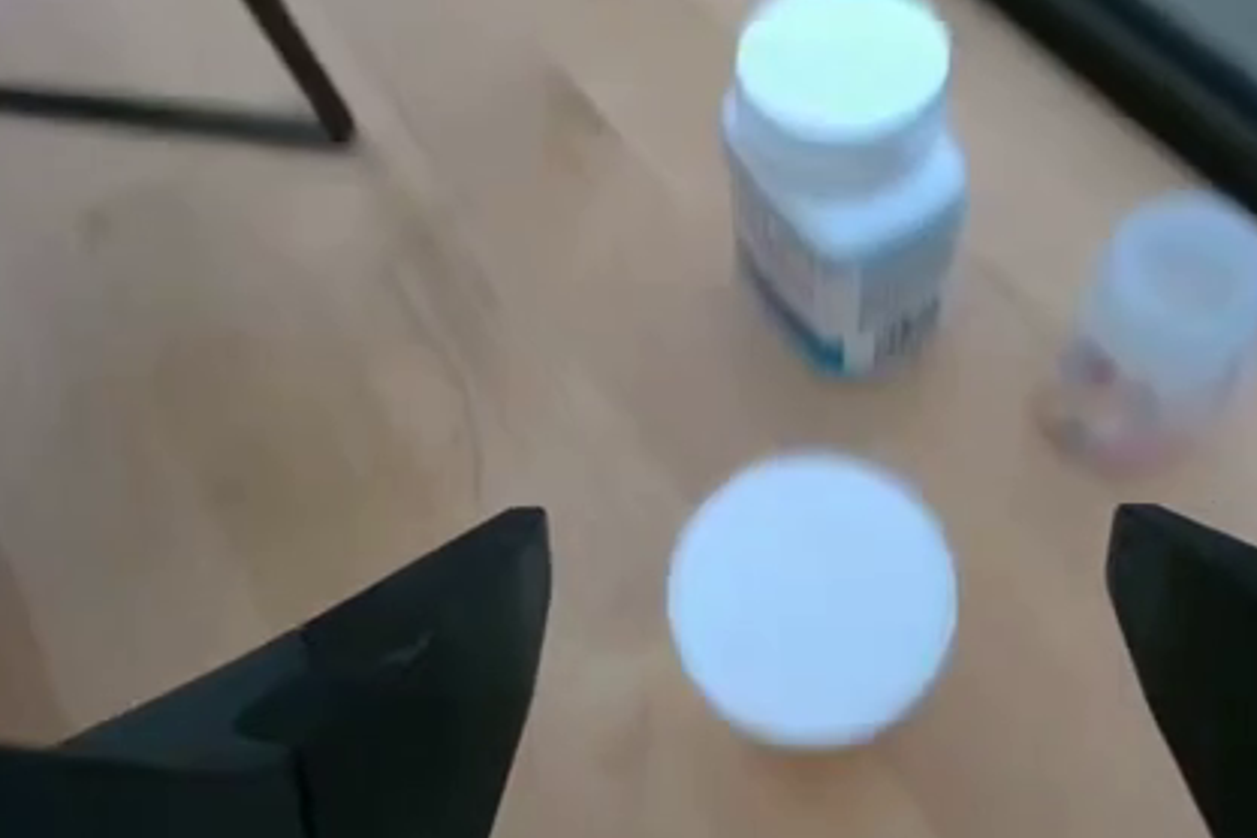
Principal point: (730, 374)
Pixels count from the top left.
Where is the white bottle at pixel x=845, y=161 located with respect to the camera? Answer as x, y, z in meters, with axes x right, y down, z forward. (0.020, -0.038, 0.173)
